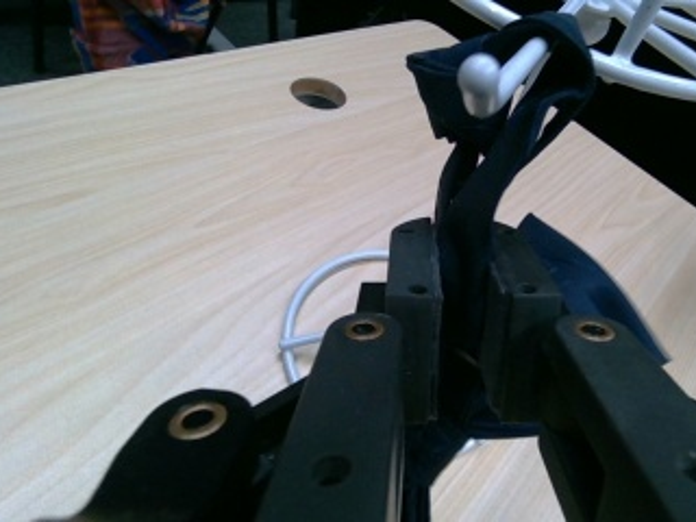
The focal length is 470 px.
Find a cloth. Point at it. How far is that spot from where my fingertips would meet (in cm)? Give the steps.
Where the fingertips would meet: pixel (462, 269), depth ~ 11.2 cm
Cloth: pixel (129, 31), depth ~ 82.7 cm
Ahead = object depth - fingertip depth = 82.7 - 11.2 = 71.5 cm
Right of the fingertips ~ -52.3 cm
Down from the fingertips ~ -40.8 cm
Distance = sqrt(ahead**2 + right**2 + down**2) = sqrt(71.5**2 + (-52.3)**2 + (-40.8)**2) = 97.5 cm
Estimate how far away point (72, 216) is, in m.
0.269
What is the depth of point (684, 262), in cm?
42.9
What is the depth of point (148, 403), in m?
0.218
